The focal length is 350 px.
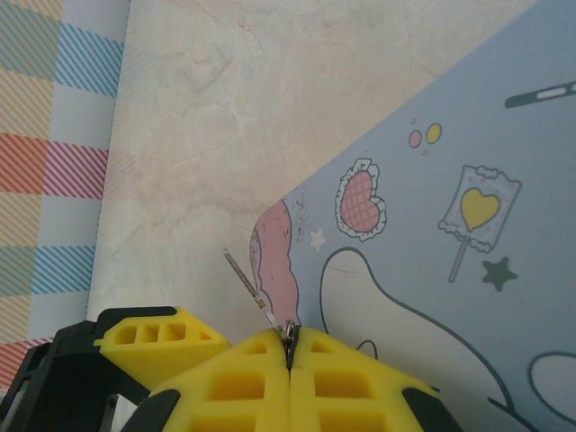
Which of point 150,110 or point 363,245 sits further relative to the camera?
point 150,110

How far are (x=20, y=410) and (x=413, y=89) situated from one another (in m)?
0.219

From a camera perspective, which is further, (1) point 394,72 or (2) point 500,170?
(1) point 394,72

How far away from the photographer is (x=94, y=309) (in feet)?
1.853

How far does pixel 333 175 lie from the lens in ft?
0.316

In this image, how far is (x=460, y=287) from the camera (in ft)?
0.224

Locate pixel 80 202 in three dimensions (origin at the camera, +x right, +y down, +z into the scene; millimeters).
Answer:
(-346, -24, 598)

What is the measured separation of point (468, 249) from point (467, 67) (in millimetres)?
36

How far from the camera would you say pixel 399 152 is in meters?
0.081

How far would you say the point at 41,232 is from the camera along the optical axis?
574 millimetres

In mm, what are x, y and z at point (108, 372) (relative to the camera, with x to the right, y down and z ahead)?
(-86, 76, 171)

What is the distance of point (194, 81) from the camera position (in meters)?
0.331

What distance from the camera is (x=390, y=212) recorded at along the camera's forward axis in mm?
81

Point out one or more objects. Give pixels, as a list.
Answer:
- key (289,331)

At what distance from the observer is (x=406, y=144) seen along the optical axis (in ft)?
0.261

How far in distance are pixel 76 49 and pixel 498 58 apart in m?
0.630

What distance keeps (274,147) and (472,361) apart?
0.620 ft

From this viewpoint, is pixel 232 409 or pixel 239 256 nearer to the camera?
pixel 232 409
